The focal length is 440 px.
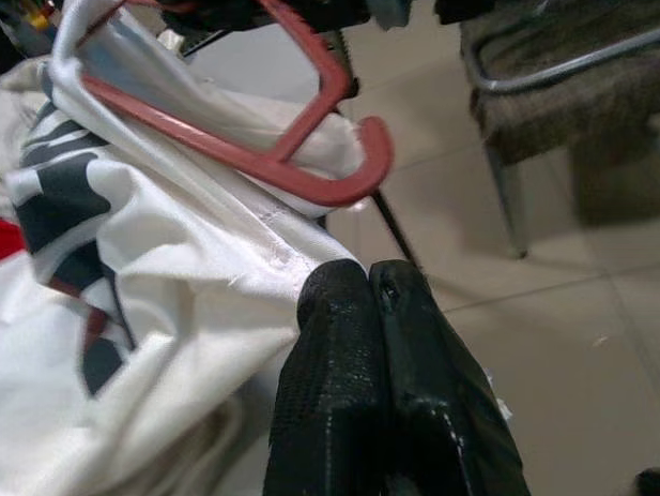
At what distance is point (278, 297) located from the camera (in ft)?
0.371

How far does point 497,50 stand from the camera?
77.0 cm

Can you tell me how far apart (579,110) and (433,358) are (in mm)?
792

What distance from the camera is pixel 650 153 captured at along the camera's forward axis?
0.959 meters

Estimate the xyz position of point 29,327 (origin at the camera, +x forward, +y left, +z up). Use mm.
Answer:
(242, 170, -45)

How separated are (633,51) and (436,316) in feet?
2.567

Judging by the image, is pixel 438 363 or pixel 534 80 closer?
pixel 438 363

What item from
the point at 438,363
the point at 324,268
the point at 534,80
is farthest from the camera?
the point at 534,80

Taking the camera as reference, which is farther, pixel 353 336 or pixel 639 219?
pixel 639 219

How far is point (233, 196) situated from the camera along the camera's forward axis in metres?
0.126

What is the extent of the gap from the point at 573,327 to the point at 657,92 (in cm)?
43.9

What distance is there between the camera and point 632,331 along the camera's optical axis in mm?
812

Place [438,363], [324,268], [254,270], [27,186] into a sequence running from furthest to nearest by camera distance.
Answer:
[27,186] > [254,270] > [324,268] > [438,363]

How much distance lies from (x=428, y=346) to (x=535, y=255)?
0.985m

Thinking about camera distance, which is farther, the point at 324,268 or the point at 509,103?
the point at 509,103

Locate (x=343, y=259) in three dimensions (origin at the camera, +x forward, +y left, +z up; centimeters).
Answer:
(9.2, -0.3, -0.3)

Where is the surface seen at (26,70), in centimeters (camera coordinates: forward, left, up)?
(50.9, 36.1, 21.1)

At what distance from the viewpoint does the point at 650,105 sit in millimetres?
682

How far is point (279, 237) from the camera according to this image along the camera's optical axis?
118 mm

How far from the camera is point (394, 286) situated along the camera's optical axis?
7.9 cm

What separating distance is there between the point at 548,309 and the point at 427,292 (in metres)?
0.918

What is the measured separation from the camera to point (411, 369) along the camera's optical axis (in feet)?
0.201

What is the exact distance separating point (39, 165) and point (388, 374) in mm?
172
